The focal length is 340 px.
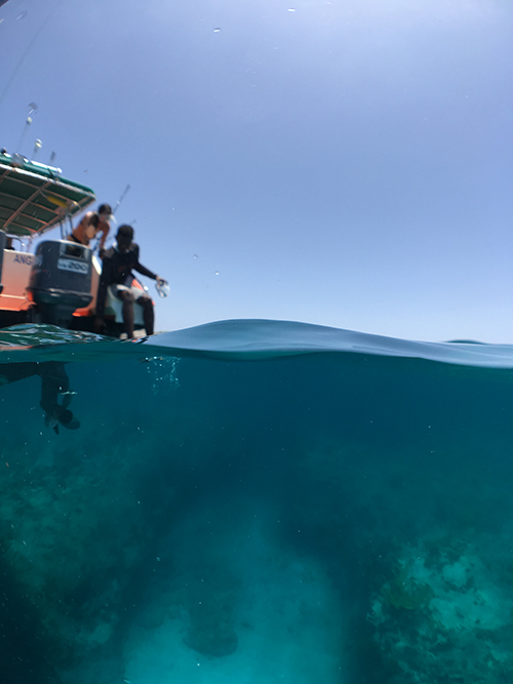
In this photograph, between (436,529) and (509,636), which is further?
(436,529)

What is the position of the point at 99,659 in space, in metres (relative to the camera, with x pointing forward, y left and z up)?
(3.87, 1.78, -3.60)

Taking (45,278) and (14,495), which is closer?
(45,278)

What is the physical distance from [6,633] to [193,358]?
4.65 metres

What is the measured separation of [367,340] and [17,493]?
789 cm

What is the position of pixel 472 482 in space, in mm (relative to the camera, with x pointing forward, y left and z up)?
(6305, -3981, -2591)

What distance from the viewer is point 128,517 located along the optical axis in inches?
267

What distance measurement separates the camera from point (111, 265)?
5500mm

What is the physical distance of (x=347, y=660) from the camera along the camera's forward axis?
3.89m

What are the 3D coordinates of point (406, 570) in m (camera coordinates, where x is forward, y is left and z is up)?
(4.93, -2.16, -3.30)

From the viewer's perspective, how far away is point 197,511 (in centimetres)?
628

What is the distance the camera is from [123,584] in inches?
190

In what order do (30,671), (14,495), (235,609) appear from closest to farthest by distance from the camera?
(30,671) < (235,609) < (14,495)

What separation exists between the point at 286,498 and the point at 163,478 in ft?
9.13

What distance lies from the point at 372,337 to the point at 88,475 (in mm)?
7234

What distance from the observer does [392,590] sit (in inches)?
182

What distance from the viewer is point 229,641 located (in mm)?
4227

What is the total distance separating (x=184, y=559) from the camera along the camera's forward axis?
5.32m

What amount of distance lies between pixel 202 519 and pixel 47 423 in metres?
3.78

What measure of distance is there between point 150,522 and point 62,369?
382 centimetres

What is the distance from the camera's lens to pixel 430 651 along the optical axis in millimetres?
4008

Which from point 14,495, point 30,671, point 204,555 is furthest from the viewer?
point 14,495
